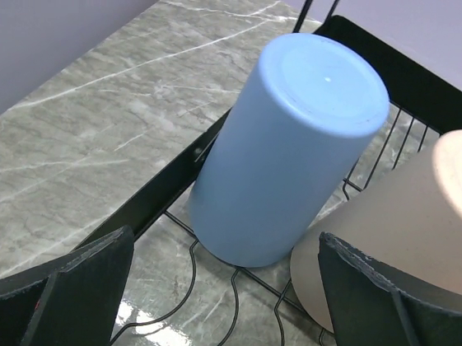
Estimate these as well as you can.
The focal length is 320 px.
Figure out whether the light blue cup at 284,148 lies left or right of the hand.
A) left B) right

B

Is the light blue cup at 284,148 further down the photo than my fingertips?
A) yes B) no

B

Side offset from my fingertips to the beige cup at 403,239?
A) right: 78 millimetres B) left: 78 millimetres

A

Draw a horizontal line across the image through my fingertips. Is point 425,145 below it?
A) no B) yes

A

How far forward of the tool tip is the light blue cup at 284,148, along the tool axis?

20 millimetres.

